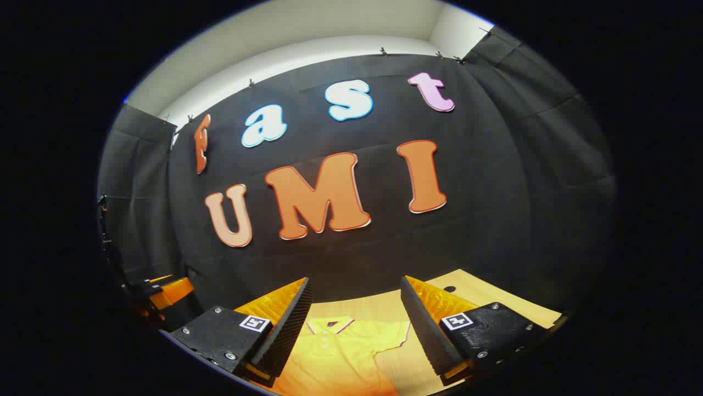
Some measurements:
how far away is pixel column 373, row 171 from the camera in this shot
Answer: I'd say 62.3 centimeters.
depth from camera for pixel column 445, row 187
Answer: I'd say 62.8 centimeters.
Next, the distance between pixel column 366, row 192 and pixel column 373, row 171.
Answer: It comes to 8.7 centimeters.
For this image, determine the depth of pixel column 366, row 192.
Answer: That's 62.6 centimeters.
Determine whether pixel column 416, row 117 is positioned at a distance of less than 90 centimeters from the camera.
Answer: yes
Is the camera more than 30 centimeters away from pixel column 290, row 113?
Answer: yes
